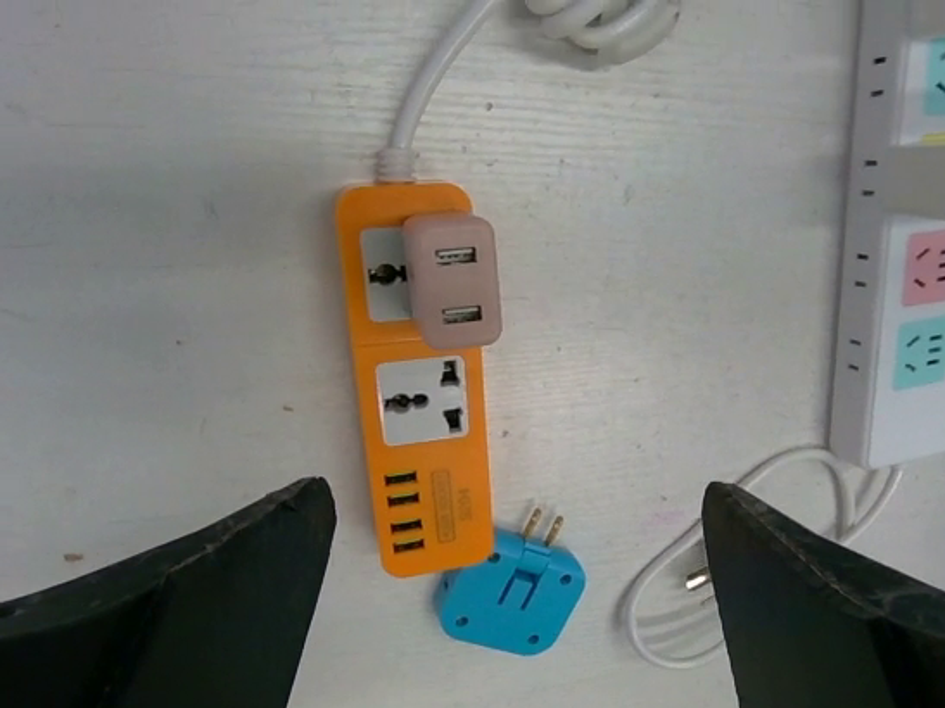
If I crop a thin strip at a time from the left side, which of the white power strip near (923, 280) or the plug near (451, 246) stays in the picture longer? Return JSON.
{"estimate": "the white power strip"}

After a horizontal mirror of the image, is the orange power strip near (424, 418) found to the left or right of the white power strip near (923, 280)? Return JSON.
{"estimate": "right"}

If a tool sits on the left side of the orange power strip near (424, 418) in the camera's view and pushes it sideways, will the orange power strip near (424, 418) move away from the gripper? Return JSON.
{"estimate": "no"}

